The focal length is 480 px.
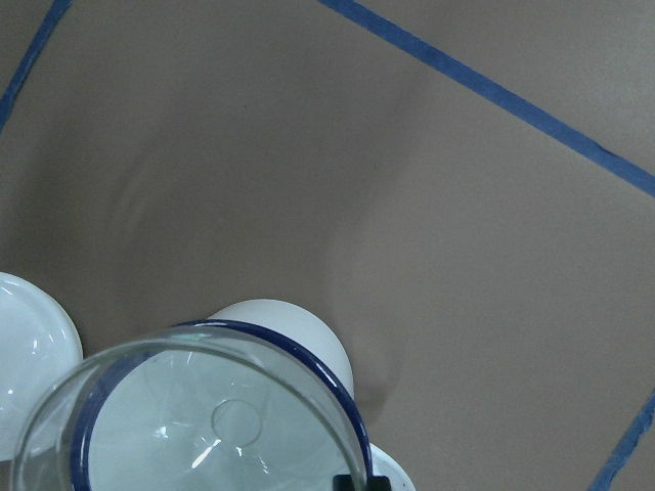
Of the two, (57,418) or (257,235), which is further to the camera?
(257,235)

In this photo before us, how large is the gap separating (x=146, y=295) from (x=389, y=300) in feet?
0.445

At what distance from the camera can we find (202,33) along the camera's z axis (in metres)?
0.260

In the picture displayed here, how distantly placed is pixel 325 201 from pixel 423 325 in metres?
0.087

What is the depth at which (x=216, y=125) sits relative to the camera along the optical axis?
10.31 inches

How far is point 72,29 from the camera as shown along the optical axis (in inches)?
10.37

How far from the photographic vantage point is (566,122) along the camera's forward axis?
0.252 m

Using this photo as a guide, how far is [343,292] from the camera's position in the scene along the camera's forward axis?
0.262 metres

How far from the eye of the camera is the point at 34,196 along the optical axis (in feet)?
0.881

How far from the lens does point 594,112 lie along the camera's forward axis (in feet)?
0.826

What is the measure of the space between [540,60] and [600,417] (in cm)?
19.6

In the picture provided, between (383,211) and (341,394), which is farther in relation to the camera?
(383,211)

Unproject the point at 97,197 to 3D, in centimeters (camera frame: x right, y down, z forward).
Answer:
(-12.9, -2.8, 26.7)

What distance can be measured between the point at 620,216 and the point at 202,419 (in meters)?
0.233

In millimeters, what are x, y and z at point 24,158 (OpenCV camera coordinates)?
(-171, -51, 268)

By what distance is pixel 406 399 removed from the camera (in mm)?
263

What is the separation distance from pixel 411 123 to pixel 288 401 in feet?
0.518

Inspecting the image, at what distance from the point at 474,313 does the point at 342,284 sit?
73 mm

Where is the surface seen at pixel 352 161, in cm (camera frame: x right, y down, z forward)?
(1.3, -4.7, 25.9)

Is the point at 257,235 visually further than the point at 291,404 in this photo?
Yes

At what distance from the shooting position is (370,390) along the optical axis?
10.38 inches
